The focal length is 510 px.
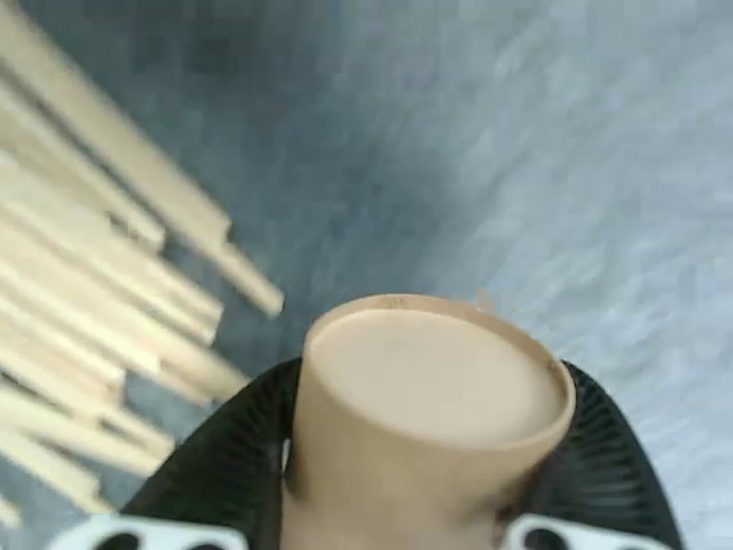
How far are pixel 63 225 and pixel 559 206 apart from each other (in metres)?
0.14

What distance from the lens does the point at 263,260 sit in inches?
6.14

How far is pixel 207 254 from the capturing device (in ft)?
0.51

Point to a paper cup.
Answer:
(428, 378)

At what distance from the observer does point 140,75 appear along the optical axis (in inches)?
5.38

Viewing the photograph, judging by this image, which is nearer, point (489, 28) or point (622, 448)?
point (622, 448)

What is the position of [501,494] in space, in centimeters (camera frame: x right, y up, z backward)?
(2.0, -3.7, -8.8)

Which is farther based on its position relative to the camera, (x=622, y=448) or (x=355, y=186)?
(x=355, y=186)

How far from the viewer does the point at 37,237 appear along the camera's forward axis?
0.483 feet

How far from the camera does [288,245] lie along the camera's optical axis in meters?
0.15

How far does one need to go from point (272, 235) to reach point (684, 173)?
4.62 inches

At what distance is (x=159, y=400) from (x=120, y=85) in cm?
10.0

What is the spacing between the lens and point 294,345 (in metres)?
0.17

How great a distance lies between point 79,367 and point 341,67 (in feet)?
0.40

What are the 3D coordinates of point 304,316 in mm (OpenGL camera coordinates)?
(-24, -13, -162)

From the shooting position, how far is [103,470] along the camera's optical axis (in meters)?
0.19

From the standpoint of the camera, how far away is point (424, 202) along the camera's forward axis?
0.485 feet

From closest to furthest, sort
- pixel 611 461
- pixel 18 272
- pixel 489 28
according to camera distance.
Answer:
1. pixel 611 461
2. pixel 489 28
3. pixel 18 272
